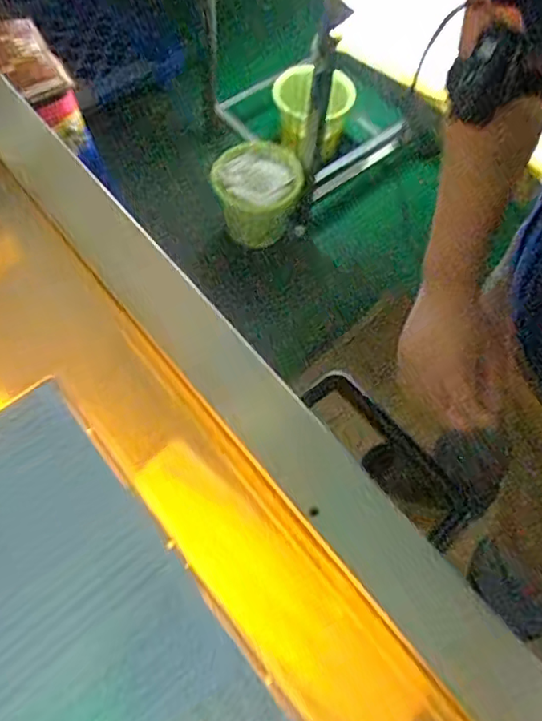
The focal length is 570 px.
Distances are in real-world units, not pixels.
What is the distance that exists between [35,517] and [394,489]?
336 mm

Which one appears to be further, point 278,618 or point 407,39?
point 407,39

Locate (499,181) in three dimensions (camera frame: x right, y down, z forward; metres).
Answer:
(0.213, -0.167, 0.524)

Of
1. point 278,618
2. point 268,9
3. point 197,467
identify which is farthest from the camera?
point 268,9

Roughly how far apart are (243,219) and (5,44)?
76.9 cm

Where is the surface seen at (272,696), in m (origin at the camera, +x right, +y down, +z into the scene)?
(0.001, 0.274, 0.485)

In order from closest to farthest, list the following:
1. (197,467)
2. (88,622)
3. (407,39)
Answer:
(88,622) → (197,467) → (407,39)

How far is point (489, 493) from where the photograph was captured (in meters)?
0.531

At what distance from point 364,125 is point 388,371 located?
157.2cm

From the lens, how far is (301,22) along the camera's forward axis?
2.038 meters

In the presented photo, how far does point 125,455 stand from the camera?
57.2 centimetres

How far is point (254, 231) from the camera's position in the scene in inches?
70.44

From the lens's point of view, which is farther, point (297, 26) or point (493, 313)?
point (297, 26)

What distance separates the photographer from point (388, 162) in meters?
1.953

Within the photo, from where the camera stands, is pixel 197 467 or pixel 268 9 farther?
pixel 268 9

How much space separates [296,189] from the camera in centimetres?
175.2

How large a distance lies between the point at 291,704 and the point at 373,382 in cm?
28.9

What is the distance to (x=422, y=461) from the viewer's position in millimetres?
552

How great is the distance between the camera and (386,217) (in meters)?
1.955

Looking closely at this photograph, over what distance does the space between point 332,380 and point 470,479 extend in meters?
0.162

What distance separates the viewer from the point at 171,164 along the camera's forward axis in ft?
7.331

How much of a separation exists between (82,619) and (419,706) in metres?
0.298

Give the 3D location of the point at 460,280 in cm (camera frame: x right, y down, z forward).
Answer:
(18.4, -7.8, 55.2)
